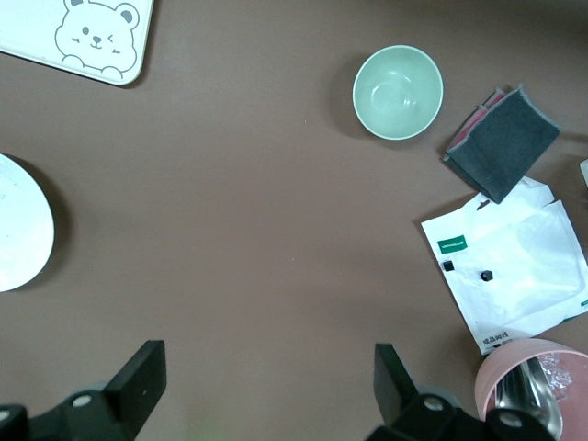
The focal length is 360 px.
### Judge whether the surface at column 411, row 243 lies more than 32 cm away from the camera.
yes

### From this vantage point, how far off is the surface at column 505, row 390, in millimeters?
564 mm

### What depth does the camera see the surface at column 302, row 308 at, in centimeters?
58.9 cm

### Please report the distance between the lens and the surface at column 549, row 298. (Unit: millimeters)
580 mm

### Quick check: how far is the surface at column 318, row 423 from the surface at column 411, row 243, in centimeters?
36.2 cm

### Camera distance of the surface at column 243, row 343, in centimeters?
60.1 cm

